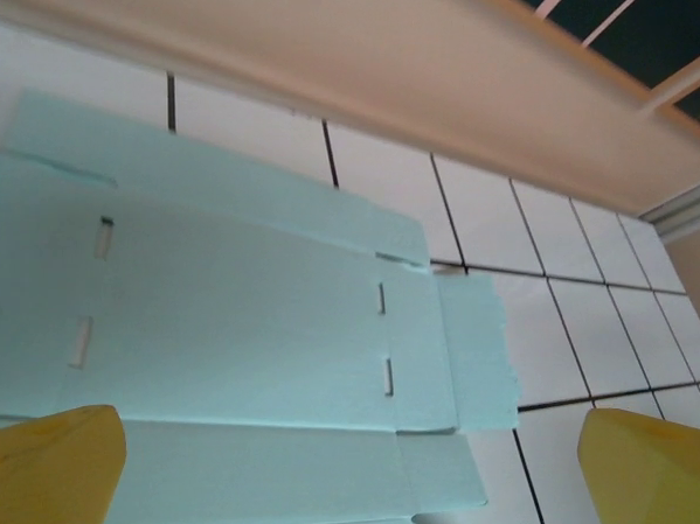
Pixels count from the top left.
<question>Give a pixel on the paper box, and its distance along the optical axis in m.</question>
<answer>(243, 318), 0.214 m</answer>
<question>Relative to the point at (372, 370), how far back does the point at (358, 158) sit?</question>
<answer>0.070 m</answer>
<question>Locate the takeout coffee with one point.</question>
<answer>can't see any takeout coffee</answer>
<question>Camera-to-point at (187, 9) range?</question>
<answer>0.258 m</answer>
